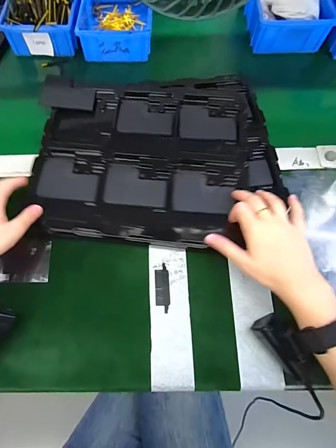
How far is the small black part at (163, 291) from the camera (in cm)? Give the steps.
Opposite edges: (163, 262), (165, 313)
Actual size ≈ 6.9 cm
Apparent size = √((165 − 163)² + (313 − 262)²) = 51 px
Focal length ≈ 300 px
Distance = focal length × actual size / apparent size = 300 × 6.9 / 51 = 40.6 cm
